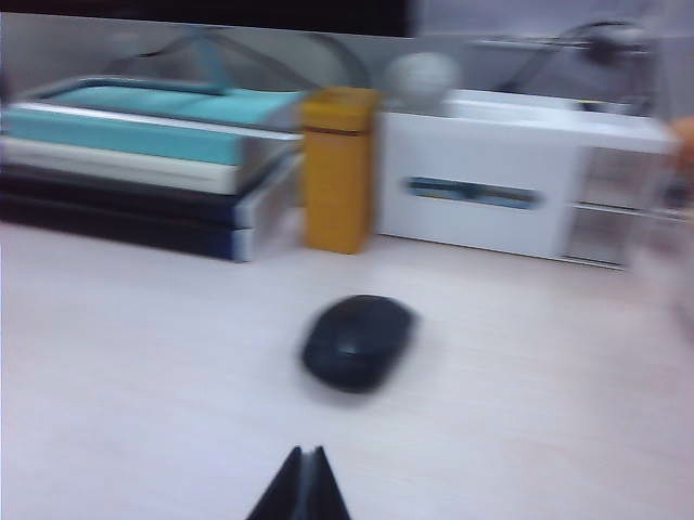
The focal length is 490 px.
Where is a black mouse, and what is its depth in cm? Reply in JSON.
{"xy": [358, 338], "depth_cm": 30.9}
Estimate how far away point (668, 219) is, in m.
0.516
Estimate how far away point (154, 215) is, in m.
0.451
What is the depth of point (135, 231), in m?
0.455
